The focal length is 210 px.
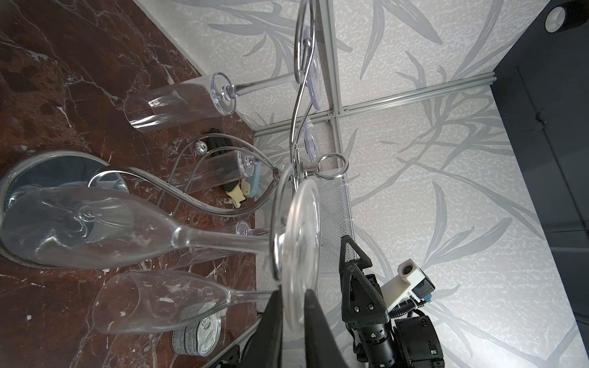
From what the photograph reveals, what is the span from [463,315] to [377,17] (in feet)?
2.83

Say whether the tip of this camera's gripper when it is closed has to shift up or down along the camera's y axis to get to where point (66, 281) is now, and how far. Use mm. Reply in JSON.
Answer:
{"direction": "down", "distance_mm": 70}

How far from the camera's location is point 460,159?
74.8 cm

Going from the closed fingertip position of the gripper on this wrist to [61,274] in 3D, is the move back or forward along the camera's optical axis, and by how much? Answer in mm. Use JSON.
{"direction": "forward", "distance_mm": 173}

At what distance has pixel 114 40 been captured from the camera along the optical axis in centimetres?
37.4

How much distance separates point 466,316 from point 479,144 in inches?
21.46

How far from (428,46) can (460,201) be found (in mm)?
490

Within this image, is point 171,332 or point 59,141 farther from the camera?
point 171,332

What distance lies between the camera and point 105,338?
0.30m

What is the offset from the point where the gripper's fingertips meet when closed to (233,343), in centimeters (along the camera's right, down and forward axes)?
(-17.0, 37.4, 49.3)

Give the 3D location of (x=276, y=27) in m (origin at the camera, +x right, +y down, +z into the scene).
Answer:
(-0.046, -0.386, 0.547)

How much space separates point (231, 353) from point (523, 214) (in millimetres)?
973

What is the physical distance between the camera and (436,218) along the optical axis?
72.8 centimetres

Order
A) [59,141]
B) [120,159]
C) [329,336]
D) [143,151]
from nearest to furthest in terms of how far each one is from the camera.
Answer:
[329,336]
[59,141]
[120,159]
[143,151]

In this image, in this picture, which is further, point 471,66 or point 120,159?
point 471,66

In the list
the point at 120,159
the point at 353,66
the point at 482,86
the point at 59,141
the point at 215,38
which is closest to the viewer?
the point at 59,141

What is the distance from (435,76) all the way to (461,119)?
18.0 cm

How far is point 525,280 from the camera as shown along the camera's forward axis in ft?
2.05

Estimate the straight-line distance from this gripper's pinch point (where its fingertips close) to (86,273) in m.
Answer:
0.36

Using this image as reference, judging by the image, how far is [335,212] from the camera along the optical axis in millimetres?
803

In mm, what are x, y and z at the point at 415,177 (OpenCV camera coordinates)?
(458, -22, 777)

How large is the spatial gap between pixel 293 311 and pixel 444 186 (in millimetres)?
857

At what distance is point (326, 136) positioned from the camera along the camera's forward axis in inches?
35.55

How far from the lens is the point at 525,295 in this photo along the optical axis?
0.62 m

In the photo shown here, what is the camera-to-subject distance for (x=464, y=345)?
0.63 meters

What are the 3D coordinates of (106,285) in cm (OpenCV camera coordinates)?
(-28.1, 14.3, 30.9)

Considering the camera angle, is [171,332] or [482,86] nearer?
[171,332]
